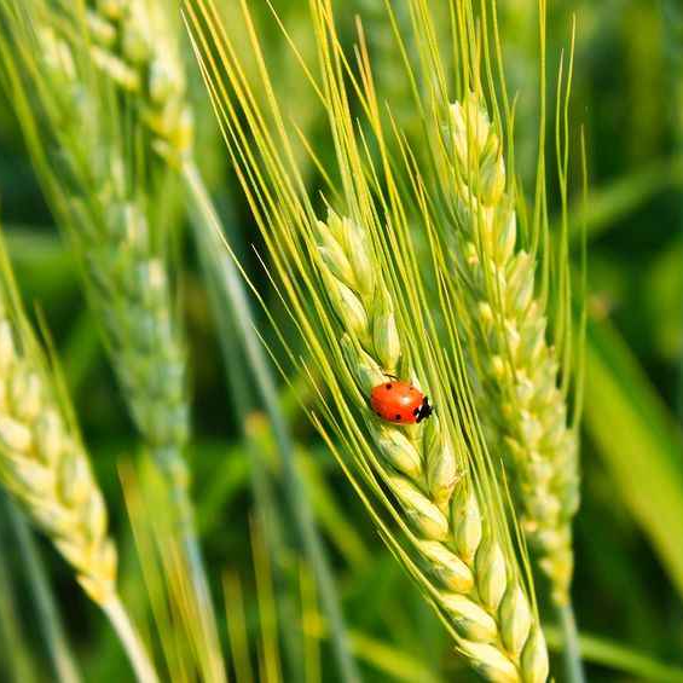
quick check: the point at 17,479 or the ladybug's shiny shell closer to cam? the ladybug's shiny shell
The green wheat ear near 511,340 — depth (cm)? approximately 20 centimeters
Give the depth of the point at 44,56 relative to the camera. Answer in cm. approximately 24 centimeters
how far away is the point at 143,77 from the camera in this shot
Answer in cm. approximately 25 centimeters
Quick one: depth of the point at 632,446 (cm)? approximately 29 centimeters
